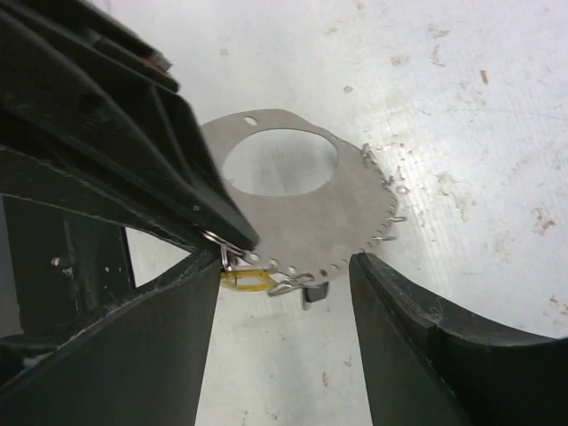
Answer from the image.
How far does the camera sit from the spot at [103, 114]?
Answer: 4.8 inches.
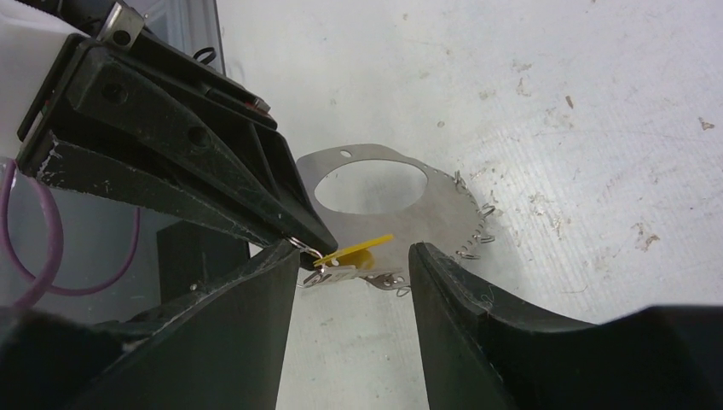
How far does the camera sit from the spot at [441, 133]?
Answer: 13.9 inches.
